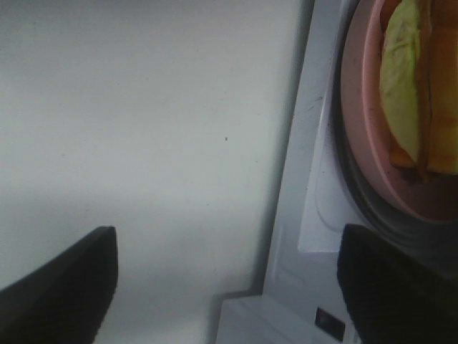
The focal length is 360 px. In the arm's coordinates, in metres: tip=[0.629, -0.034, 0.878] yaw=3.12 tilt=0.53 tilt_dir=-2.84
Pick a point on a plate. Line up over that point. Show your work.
Plate: at (357, 92)
Where the gripper would land: (127, 170)
Offset right in the picture ≈ 0.121 m
Offset up in the picture ≈ 0.052 m
Picture right, in the arm's axes = (cos(yaw), sin(yaw)) = (cos(3.12), sin(3.12)) = (-1.000, 0.022)
Picture up, in the arm's axes = (-sin(yaw), cos(yaw)) = (-0.022, -1.000)
Move = offset right · picture right + offset up · picture up = 0.121 · (-1.000, 0.022) + 0.052 · (-0.022, -1.000) = (-0.122, -0.049) m
Target = tip + move = (0.629, -0.034) + (-0.122, -0.049) = (0.507, -0.083) m
Length of the move = √((-0.122)² + (-0.049)²) = 0.131 m
Already lined up (within 0.02 m)? 0.131 ≥ 0.02, so no
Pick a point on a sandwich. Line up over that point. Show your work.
Sandwich: at (408, 79)
Where the gripper would land: (127, 170)
Offset right in the picture ≈ 0.183 m
Offset up in the picture ≈ 0.060 m
Picture right, in the arm's axes = (cos(yaw), sin(yaw)) = (cos(3.12), sin(3.12)) = (-1.000, 0.022)
Picture up, in the arm's axes = (-sin(yaw), cos(yaw)) = (-0.022, -1.000)
Move = offset right · picture right + offset up · picture up = 0.183 · (-1.000, 0.022) + 0.060 · (-0.022, -1.000) = (-0.184, -0.056) m
Target = tip + move = (0.629, -0.034) + (-0.184, -0.056) = (0.445, -0.090) m
Length of the move = √((-0.184)² + (-0.056)²) = 0.192 m
Already lined up (within 0.02 m)? 0.192 ≥ 0.02, so no
